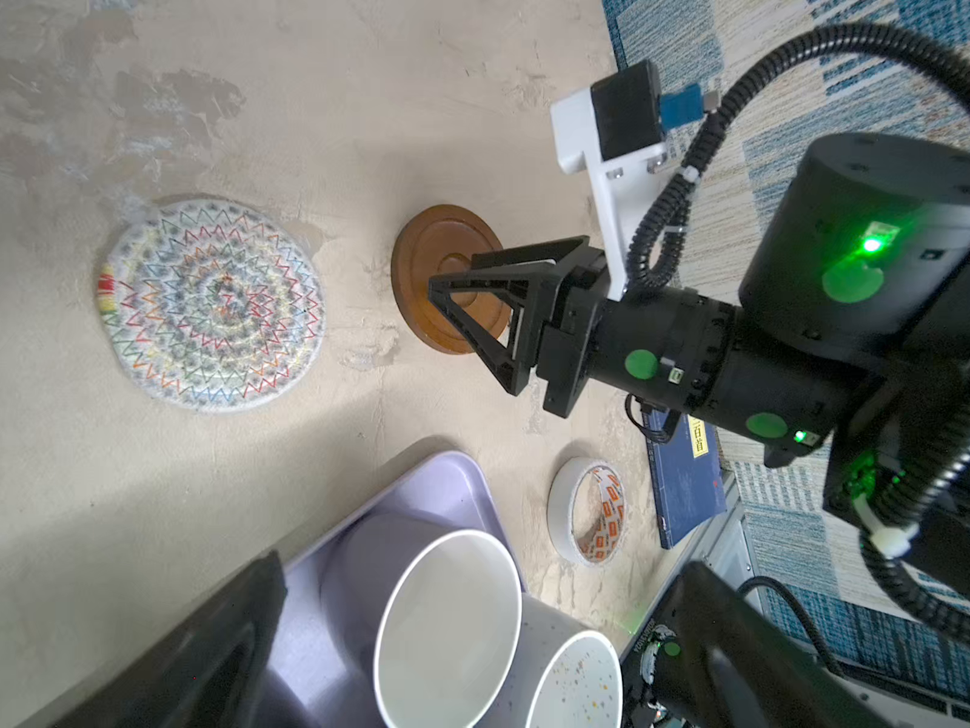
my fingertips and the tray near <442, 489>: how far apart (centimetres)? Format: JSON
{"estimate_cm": 21.0}
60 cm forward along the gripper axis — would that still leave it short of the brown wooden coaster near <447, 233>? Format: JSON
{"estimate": false}
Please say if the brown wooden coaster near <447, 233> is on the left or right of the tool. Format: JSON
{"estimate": "left"}
